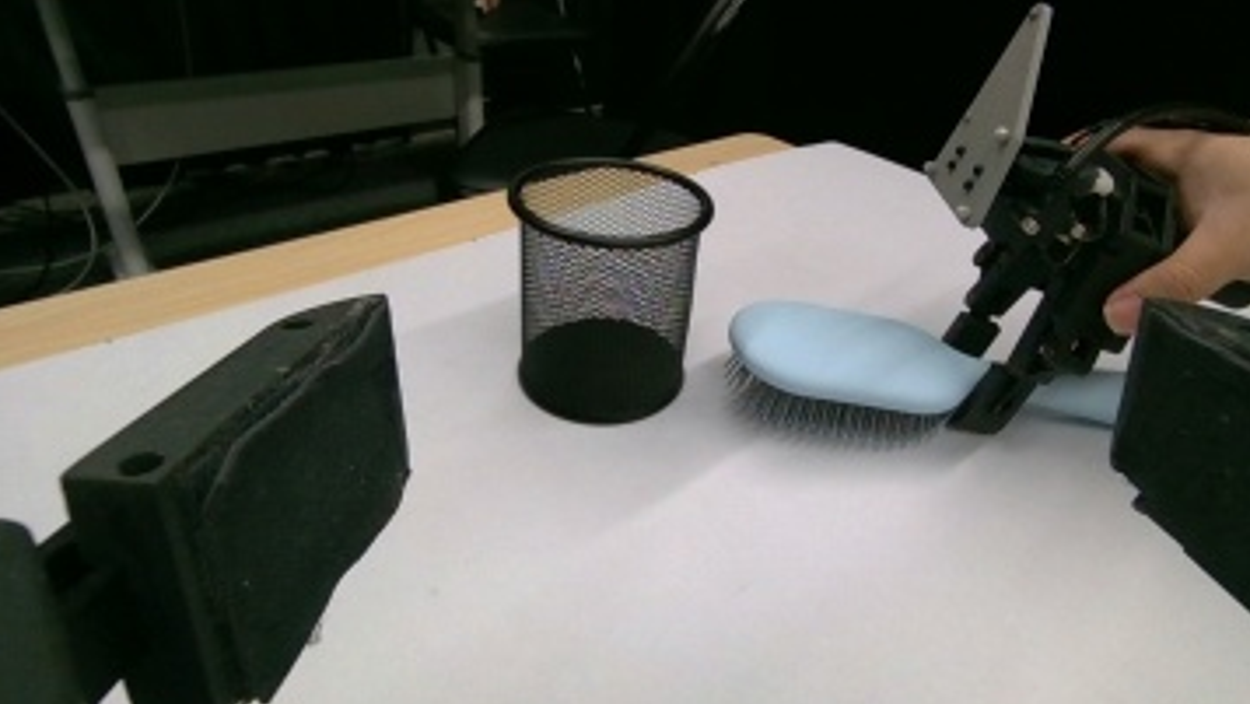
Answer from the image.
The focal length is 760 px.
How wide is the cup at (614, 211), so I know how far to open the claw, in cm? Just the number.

7.3

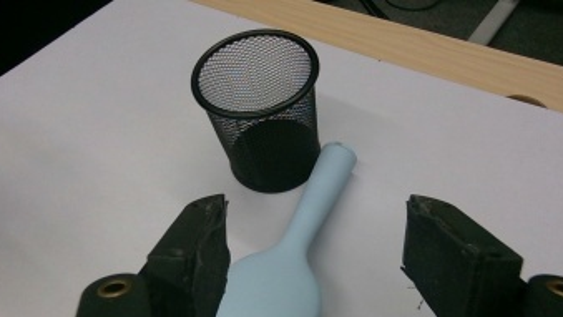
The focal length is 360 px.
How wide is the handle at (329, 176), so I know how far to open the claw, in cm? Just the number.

2.4

